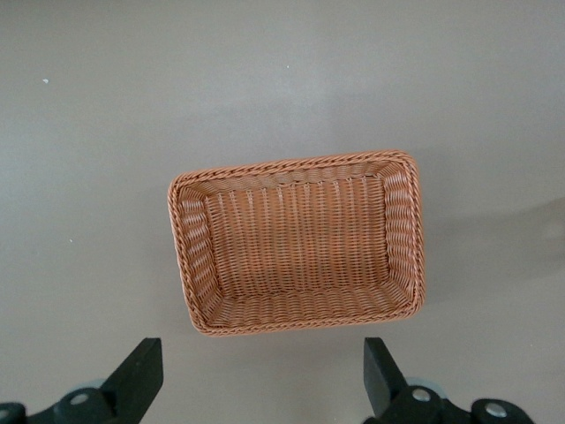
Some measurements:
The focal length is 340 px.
Relative to my fingertips, how far to the side is the brown wicker basket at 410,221?
181 millimetres right.
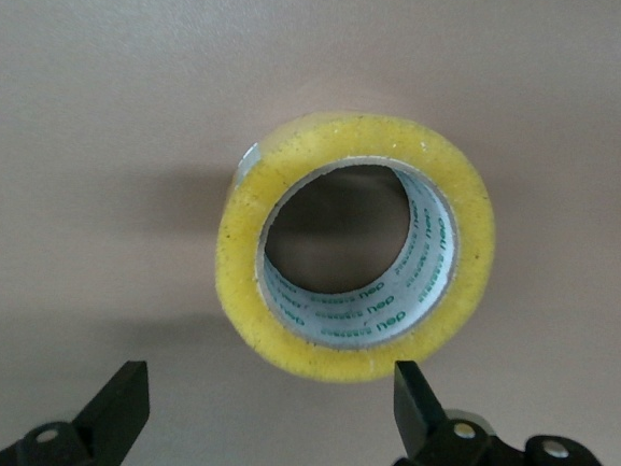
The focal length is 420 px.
Relative to my fingertips, how far to the side is the tape at 355,358?
32 millimetres right.
